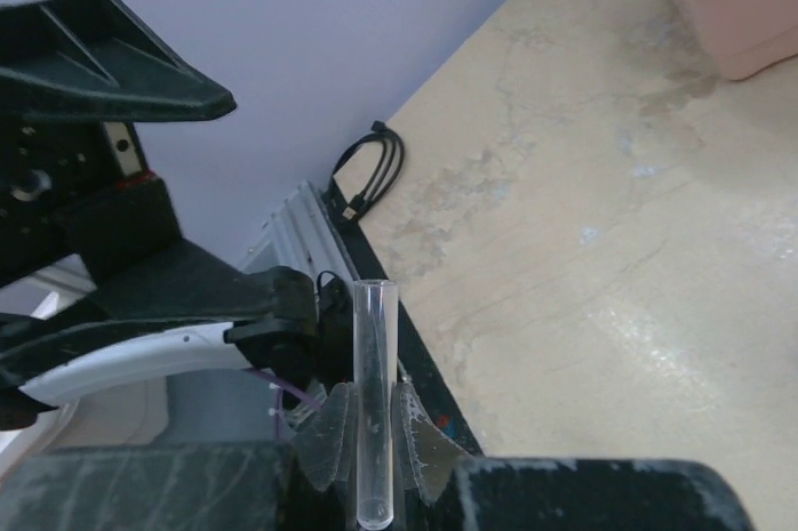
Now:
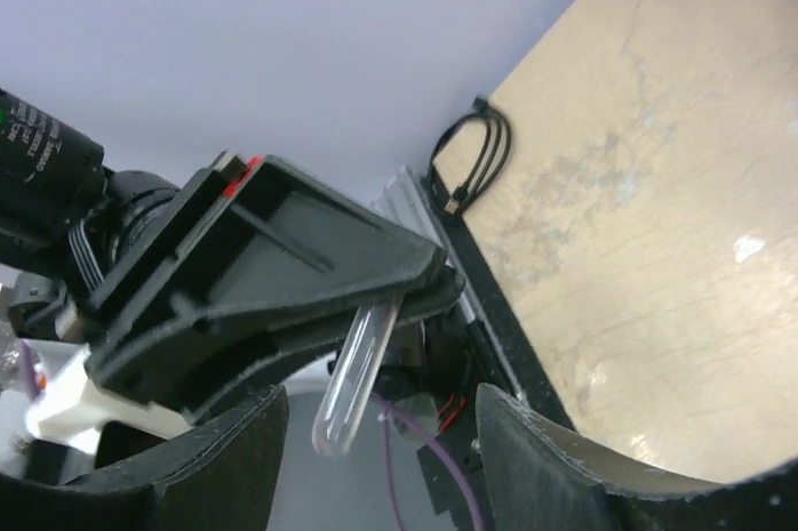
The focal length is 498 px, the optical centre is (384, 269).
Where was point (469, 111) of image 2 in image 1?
[368, 132]
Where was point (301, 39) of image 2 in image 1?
[215, 44]
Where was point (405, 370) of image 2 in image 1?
[300, 341]
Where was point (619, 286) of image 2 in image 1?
[491, 272]
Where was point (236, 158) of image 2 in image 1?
moved
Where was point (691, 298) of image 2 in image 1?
[546, 277]
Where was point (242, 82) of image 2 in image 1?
hidden
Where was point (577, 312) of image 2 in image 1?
[457, 297]
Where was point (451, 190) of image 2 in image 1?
[348, 199]
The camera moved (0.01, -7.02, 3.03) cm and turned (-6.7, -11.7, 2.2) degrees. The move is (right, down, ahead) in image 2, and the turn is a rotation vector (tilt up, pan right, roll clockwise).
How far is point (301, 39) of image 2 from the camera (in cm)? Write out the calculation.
Same point in image 1: (215, 44)
Lens distortion: small
Without the rotation = (215, 44) rotated by (6.7, 11.7, -2.2) degrees = (306, -12)
Disparity in y = -12 − 39 = -51 px
Pixels from centre = -12 − 269 = -281 px
Depth = (focal length × move down − pixels from centre × move ahead) ÷ disparity = (498 × (-7.02) − (-281) × 3.03) ÷ (-51) = (-3495.96 − (-851.43)) ÷ (-51) = -2644.53 ÷ (-51) = 51.9 cm
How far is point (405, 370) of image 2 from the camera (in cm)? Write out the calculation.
Same point in image 1: (300, 341)
Lens distortion: small
Without the rotation = (300, 341) rotated by (6.7, 11.7, -2.2) degrees = (405, 283)
Disparity in y = 283 − 370 = -87 px
Pixels from centre = 283 − 269 = 14 px
Depth = (focal length × move down − pixels from centre × move ahead) ÷ disparity = (498 × (-7.02) − 14 × 3.03) ÷ (-87) = (-3495.96 − 42.42) ÷ (-87) = -3538.38 ÷ (-87) = 40.7 cm
